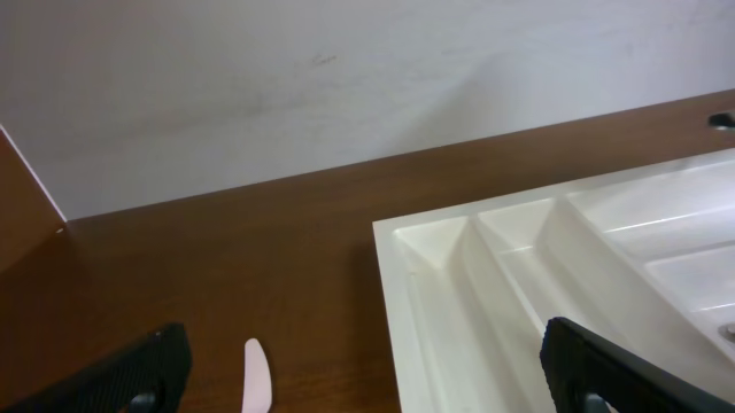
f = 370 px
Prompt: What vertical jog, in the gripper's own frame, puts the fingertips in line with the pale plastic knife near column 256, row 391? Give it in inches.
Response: 7.0 inches down

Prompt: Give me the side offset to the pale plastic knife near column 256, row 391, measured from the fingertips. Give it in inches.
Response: 3.3 inches left

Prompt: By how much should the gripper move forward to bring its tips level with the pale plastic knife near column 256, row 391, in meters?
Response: approx. 0.120 meters

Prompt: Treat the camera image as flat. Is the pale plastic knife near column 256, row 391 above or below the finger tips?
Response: below

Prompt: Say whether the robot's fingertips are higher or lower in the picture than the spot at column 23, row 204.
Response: lower

